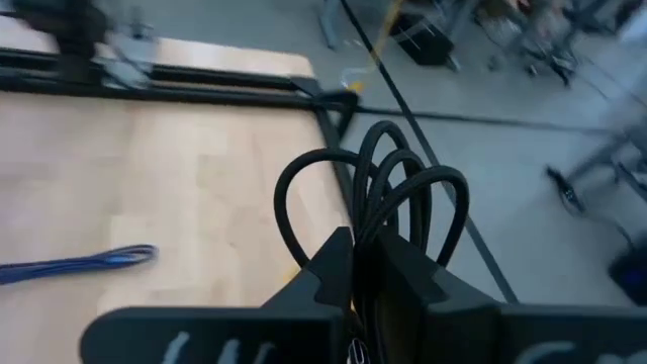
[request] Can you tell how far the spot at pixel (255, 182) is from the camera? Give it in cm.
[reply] 46.6 centimetres.
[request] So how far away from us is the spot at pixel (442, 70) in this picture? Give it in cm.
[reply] 284.3 centimetres.
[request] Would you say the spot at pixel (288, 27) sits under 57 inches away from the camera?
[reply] No.
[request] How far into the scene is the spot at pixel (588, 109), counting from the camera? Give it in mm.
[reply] 3206 millimetres.
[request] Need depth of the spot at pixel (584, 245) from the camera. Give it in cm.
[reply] 193.9 centimetres.
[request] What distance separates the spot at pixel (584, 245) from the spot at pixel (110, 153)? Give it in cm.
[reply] 241.7 centimetres.
